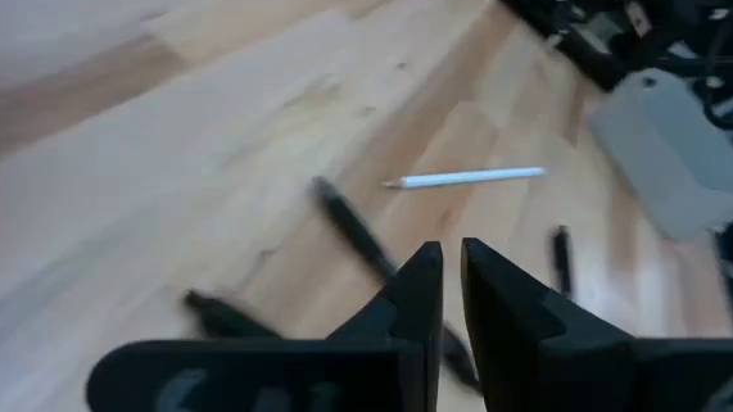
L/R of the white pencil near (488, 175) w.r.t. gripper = right
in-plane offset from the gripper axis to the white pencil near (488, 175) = 4.9 cm right, 4.8 cm down
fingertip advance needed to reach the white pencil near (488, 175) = 21.0 cm
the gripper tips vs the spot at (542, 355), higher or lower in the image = higher
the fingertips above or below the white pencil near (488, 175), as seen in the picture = below
